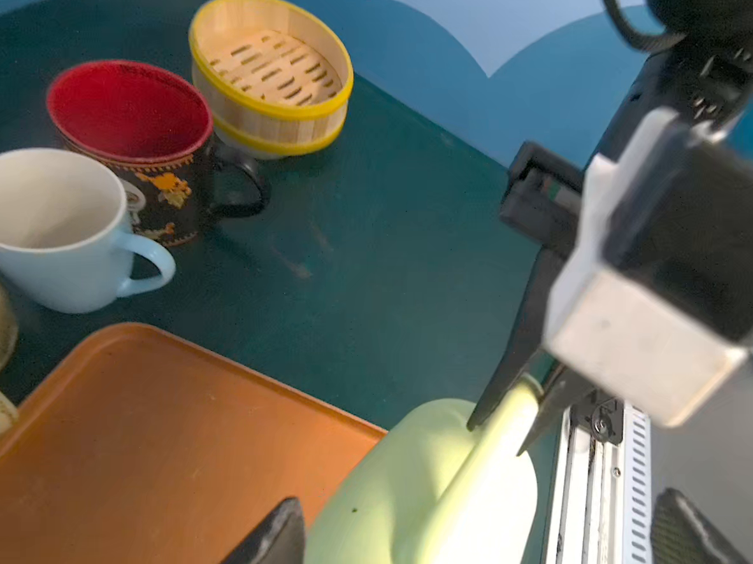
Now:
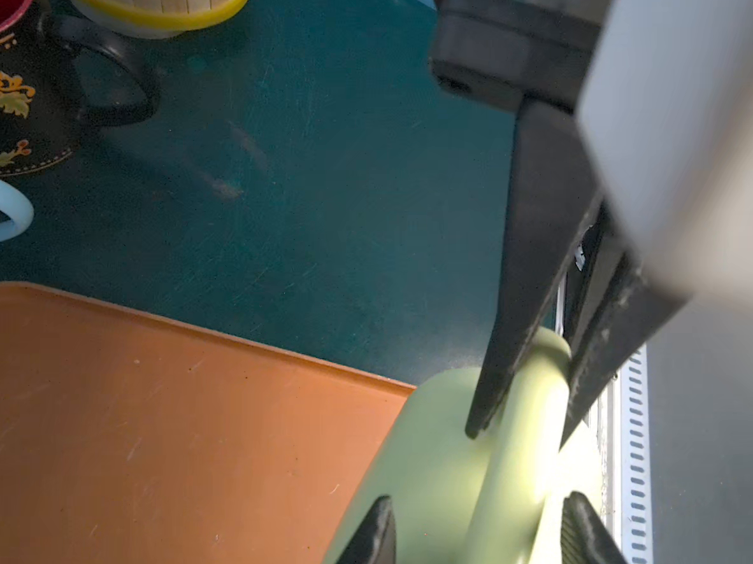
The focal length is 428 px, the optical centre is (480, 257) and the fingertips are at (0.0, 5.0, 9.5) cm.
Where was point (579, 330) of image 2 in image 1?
[550, 380]
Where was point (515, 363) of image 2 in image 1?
[507, 387]
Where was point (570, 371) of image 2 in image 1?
[540, 401]
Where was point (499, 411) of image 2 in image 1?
[491, 416]
